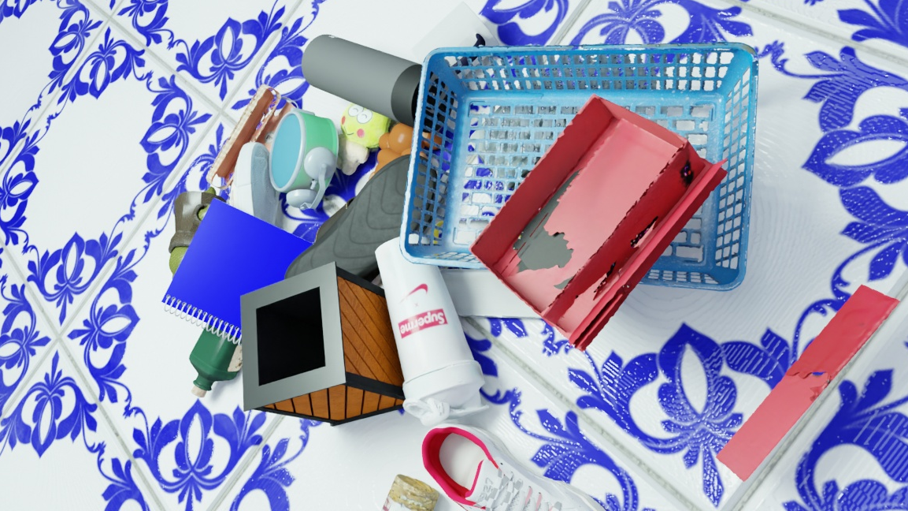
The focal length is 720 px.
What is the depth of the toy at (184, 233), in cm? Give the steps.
Opposite edges: (214, 188), (168, 266)
Physical size across the line of sight ≈ 14.1 cm
Size in the image = sqrt((214 - 168)^2 + (266 - 188)^2) = 91 px
Depth = focal length * physical size / size in the image = 720 * 14.1 / 91 = 111.6 cm
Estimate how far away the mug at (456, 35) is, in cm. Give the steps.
Opposite edges: (411, 51), (495, 32)
Physical size across the line of sight ≈ 11.8 cm
Size in the image = sqrt((495 - 411)^2 + (51 - 32)^2) = 86 px
Depth = focal length * physical size / size in the image = 720 * 11.8 / 86 = 98.8 cm
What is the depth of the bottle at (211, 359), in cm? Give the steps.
Opposite edges: (203, 328), (203, 397)
Physical size across the line of sight ≈ 9.9 cm
Size in the image = 397 - 328 = 69 px
Depth = focal length * physical size / size in the image = 720 * 9.9 / 69 = 103.3 cm
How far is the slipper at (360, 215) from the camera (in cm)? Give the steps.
Opposite edges: (404, 155), (311, 269)
Physical size across the line of sight ≈ 19.9 cm
Size in the image = sqrt((404 - 311)^2 + (269 - 155)^2) = 147 px
Depth = focal length * physical size / size in the image = 720 * 19.9 / 147 = 97.5 cm
